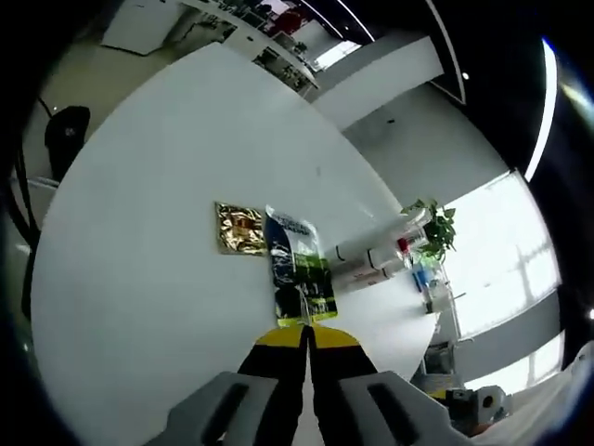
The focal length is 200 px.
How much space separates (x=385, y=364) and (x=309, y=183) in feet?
1.38

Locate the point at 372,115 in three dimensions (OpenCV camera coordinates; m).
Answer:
(1.159, -2.072, 2.814)

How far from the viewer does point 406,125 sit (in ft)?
7.94

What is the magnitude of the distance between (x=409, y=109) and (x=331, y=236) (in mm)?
3330

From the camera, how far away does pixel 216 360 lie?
0.412ft

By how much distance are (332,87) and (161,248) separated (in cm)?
258.7

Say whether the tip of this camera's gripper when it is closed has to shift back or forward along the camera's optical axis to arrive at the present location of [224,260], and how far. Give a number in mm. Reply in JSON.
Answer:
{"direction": "forward", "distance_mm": 52}

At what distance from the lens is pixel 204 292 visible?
14.7cm

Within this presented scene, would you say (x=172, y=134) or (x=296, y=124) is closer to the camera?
(x=172, y=134)

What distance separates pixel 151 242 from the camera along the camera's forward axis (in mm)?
124

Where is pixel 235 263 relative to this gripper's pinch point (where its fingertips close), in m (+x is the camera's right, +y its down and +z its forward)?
(-0.067, -0.022, 0.060)

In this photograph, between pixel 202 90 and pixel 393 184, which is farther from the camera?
pixel 393 184

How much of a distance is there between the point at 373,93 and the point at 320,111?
30.07 inches

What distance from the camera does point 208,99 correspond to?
0.24m

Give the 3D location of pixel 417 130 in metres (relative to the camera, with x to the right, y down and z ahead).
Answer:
(1.675, -1.572, 2.301)

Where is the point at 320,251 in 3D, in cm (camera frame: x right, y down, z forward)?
(2.3, 2.6, 31.0)

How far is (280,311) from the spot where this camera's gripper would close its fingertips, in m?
0.09

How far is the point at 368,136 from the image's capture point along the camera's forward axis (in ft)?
9.25

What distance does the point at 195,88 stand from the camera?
0.23 meters

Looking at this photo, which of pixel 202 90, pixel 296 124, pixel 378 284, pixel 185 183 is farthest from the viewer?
pixel 296 124

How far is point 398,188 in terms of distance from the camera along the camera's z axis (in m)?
2.44

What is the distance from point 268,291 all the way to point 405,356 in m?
0.49

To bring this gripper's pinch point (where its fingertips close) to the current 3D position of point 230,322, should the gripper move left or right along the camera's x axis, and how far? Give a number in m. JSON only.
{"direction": "left", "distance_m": 0.064}

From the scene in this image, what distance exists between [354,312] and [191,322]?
0.27 metres

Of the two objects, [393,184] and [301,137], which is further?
[393,184]

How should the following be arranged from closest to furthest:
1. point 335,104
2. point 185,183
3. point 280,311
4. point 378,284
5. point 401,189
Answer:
point 185,183 < point 280,311 < point 378,284 < point 335,104 < point 401,189

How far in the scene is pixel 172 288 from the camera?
12.5 cm
